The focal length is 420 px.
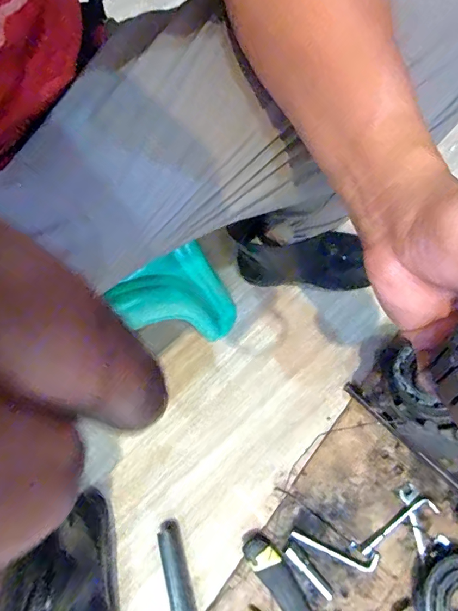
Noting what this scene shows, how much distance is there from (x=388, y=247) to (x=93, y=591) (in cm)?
55.4

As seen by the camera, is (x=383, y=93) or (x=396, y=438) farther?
(x=396, y=438)

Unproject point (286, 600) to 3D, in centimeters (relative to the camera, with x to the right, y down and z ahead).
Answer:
(7.6, 37.7, 54.4)

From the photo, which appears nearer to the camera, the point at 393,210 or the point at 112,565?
the point at 393,210

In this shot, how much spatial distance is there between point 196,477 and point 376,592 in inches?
10.91

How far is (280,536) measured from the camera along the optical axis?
57.4cm

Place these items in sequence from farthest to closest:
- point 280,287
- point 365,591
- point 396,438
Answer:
point 280,287 → point 396,438 → point 365,591

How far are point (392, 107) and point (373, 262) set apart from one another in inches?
3.26

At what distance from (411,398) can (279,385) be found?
0.235 metres

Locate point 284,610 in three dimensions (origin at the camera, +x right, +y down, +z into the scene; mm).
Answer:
(72, 385, 538)

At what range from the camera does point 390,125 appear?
21.8cm

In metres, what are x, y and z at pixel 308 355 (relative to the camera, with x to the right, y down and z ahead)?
(0.128, 0.078, 0.669)

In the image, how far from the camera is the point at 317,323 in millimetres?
681

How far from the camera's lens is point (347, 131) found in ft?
0.786

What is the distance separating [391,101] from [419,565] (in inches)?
22.72

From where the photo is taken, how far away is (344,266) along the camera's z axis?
0.680m

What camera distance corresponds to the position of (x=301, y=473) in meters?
0.607

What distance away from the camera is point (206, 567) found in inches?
22.94

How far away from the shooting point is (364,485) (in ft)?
1.926

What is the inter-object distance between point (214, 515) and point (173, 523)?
58 millimetres

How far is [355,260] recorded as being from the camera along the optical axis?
67.6 cm

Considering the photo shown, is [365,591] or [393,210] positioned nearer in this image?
[393,210]

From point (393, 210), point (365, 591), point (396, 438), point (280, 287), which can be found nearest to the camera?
point (393, 210)
